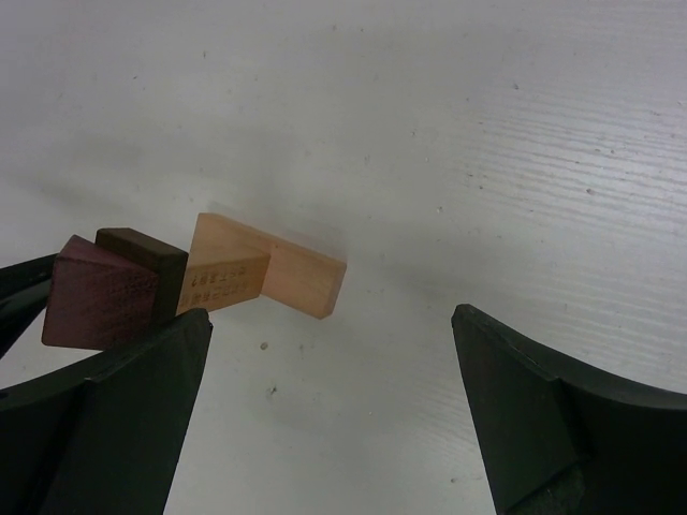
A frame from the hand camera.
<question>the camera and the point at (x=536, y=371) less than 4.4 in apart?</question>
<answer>yes</answer>
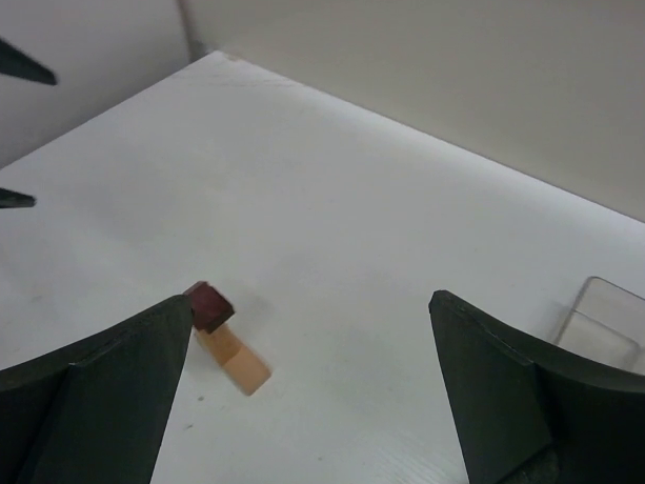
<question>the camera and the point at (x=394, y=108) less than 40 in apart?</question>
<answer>yes</answer>
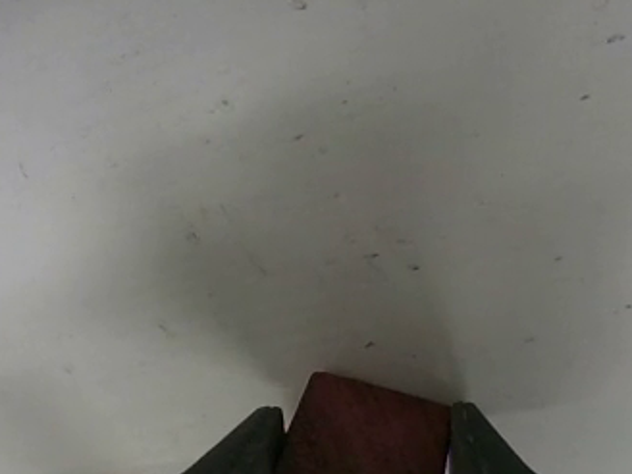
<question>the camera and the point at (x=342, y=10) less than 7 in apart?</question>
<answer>yes</answer>
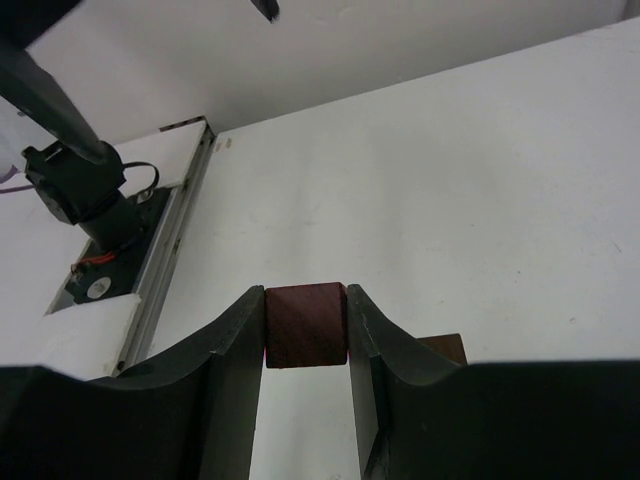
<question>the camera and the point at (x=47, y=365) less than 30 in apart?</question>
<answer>yes</answer>
